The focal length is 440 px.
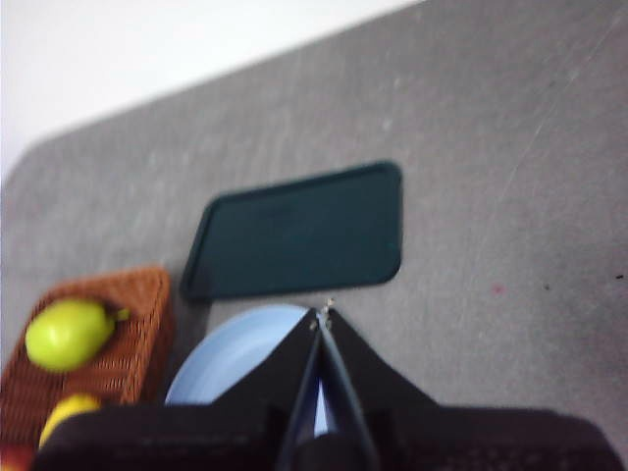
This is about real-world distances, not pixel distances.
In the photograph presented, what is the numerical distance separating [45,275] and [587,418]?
70.4 centimetres

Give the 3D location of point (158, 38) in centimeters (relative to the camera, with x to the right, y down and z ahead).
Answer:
(-28.7, -34.4, 78.2)

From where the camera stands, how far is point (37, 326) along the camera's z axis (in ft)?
1.524

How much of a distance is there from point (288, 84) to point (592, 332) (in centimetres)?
54.6

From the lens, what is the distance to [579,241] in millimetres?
378

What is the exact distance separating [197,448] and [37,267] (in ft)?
2.516

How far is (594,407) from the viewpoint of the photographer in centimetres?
30.8

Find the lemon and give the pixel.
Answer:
(64, 411)

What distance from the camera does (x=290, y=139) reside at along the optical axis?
0.616 metres

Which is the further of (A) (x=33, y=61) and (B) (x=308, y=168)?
(A) (x=33, y=61)

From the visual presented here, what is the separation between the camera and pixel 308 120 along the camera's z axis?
0.626 meters

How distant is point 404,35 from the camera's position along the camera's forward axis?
2.137 feet

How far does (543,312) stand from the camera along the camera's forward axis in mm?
357

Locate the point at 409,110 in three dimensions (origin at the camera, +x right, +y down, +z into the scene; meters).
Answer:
(0.110, -0.155, 0.555)

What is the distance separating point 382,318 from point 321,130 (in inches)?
11.61

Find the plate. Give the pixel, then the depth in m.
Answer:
(235, 357), 0.444 m

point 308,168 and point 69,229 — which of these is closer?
point 308,168

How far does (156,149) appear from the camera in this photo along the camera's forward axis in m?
0.752
